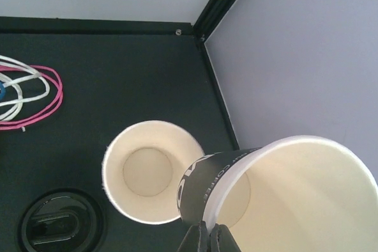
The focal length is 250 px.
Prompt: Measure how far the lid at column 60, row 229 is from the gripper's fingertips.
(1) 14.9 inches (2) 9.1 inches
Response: 2

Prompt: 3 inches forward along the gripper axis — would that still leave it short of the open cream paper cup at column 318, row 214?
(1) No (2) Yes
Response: 1

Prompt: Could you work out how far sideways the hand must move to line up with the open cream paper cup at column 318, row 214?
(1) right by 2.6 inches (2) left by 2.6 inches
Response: 1

